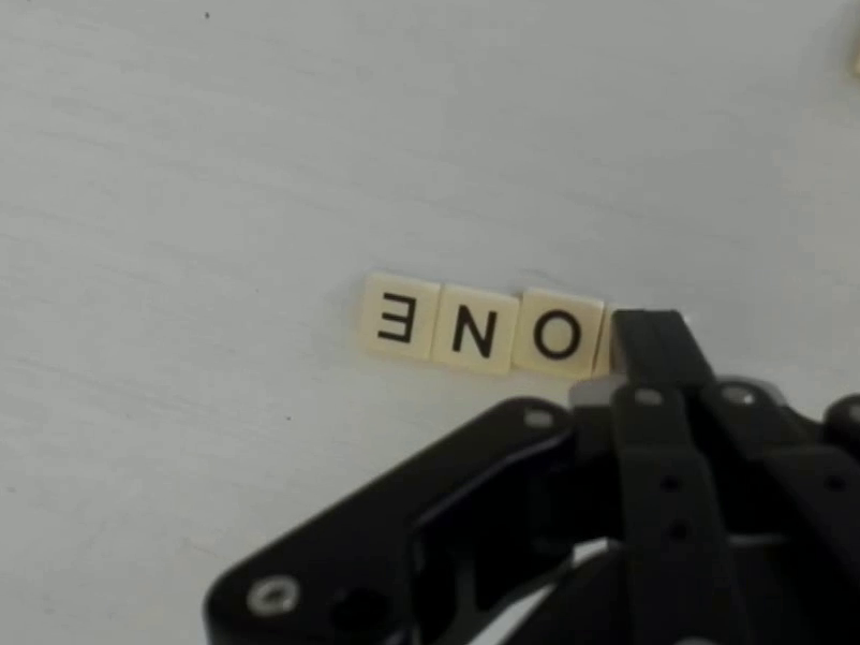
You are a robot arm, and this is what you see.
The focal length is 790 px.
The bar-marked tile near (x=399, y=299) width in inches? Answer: Approx. 0.7in.
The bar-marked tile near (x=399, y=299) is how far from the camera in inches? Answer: Approx. 7.5in.
